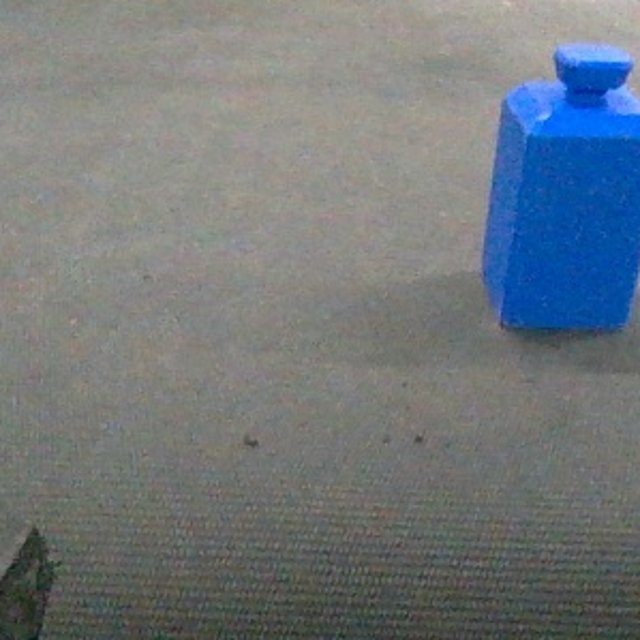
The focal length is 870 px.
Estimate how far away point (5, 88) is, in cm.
56.4
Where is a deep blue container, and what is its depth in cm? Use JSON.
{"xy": [581, 144], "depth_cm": 26.4}
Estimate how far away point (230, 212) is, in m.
0.386
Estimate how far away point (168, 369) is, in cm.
27.3
